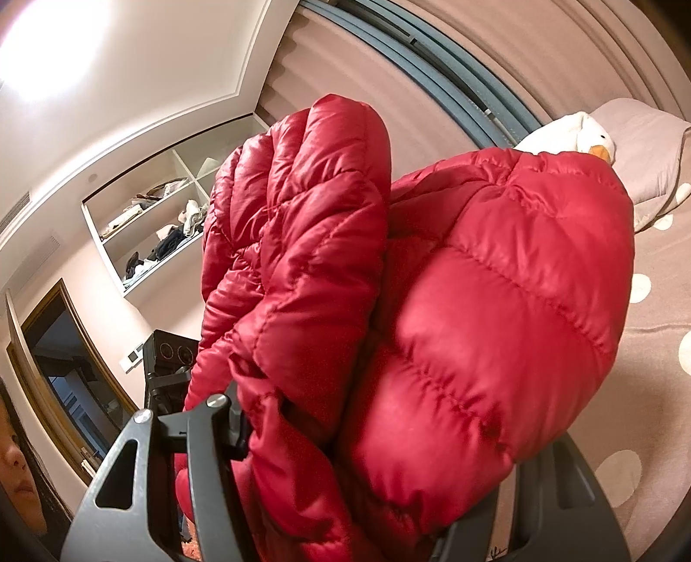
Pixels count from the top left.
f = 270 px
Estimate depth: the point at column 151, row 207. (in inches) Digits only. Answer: 59.4
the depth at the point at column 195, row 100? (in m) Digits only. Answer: 1.430
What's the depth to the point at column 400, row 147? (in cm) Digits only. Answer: 145.9
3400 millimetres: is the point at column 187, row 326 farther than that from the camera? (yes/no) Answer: No.
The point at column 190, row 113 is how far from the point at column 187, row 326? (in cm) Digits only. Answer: 160.6
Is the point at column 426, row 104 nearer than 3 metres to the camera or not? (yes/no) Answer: Yes.
